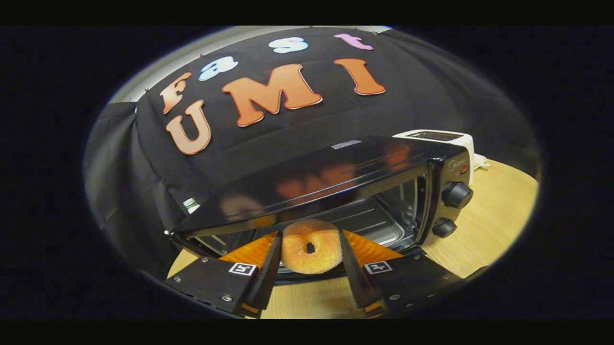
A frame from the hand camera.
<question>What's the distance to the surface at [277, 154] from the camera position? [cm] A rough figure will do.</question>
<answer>65 centimeters from the camera.</answer>
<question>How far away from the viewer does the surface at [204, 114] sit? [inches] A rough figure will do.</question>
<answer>That's 22 inches.</answer>
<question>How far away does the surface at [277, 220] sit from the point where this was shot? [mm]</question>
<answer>About 109 millimeters from the camera.</answer>
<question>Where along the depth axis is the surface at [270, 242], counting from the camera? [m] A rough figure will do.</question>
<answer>It's roughly 0.12 meters from the lens.</answer>
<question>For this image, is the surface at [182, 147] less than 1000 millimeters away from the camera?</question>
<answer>Yes</answer>
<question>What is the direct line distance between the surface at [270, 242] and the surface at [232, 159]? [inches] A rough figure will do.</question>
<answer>It's about 25 inches.</answer>
